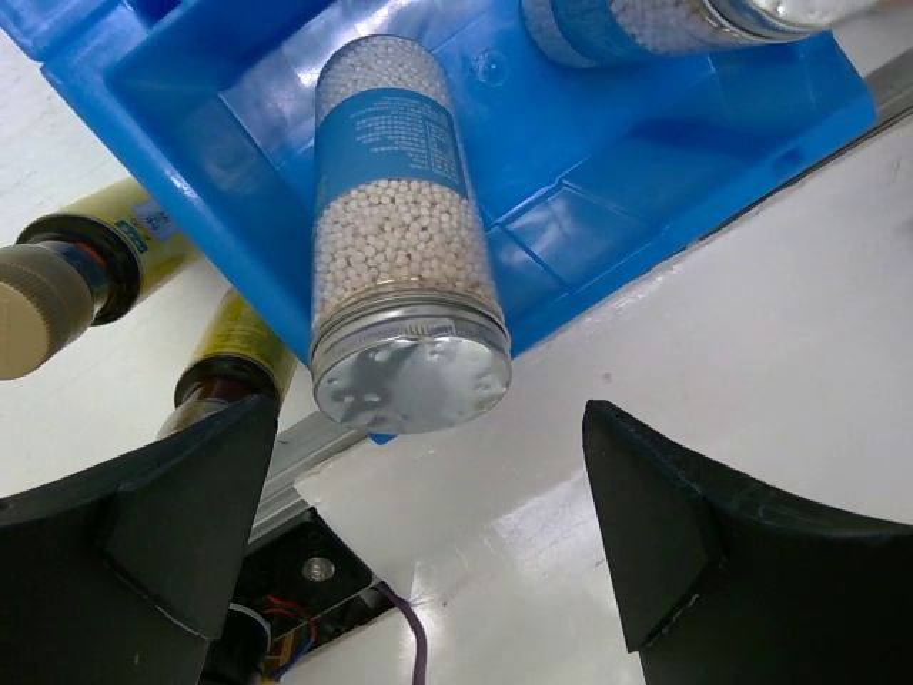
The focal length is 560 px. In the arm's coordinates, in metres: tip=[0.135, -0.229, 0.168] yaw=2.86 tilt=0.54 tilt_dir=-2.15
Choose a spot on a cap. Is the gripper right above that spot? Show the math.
Cap: at (411, 376)
Spot straight below the gripper: (420, 390)
Gap right in the image: about -0.003 m
Gap up in the image: about 0.006 m
Image right, in the arm's axes = (cos(yaw), sin(yaw)) = (cos(2.86), sin(2.86)) = (-0.961, 0.278)
Image up, in the arm's axes = (-sin(yaw), cos(yaw)) = (-0.278, -0.961)
Move = gap right * image right + gap up * image up = -0.003 * (-0.961, 0.278) + 0.006 * (-0.278, -0.961) = (0.001, -0.007) m
Goal = tip + move = (0.135, -0.229) + (0.001, -0.007) = (0.136, -0.236) m
Length of the move = sqrt(0.001^2 + (-0.007)^2) = 0.007 m
Lined up (within 0.02 m)? 0.007 < 0.02, so yes
